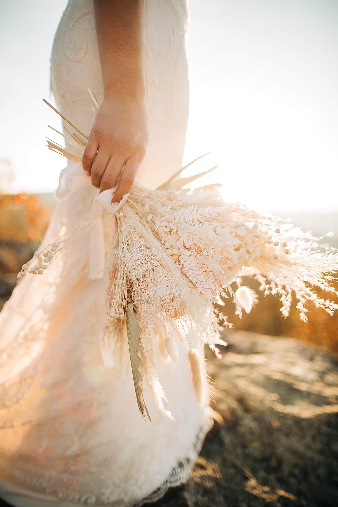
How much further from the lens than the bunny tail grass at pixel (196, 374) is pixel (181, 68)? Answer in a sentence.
How much farther pixel (181, 68) is than the bunny tail grass at pixel (196, 374) from the camera: 3.6 inches.

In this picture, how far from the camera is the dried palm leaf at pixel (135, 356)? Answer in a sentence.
The depth of the dried palm leaf at pixel (135, 356) is 14.6 inches.

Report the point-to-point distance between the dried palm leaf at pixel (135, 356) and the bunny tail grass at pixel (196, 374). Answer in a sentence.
distance from the dried palm leaf at pixel (135, 356) to the bunny tail grass at pixel (196, 374) is roughly 4.5 inches

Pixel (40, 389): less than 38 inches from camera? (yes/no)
yes

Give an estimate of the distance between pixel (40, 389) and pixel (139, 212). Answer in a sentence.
The distance from pixel (40, 389) to pixel (139, 212) is 13.3 inches.

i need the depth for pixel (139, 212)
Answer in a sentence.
The distance between the lens and pixel (139, 212) is 17.9 inches.

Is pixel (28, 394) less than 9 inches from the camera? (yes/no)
no

